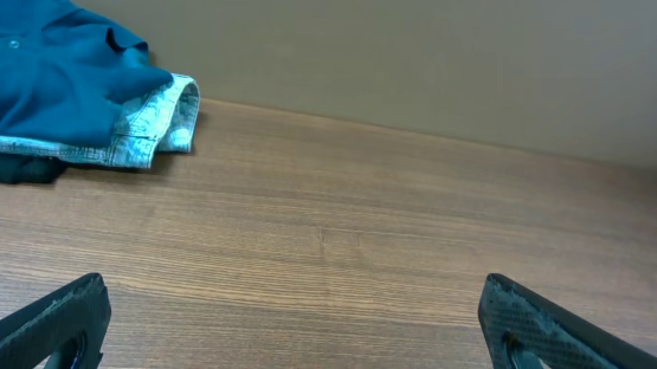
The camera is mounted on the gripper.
Fingertips: closer than 93cm to the blue garment near (25,75)?
[1] No
[2] Yes
2
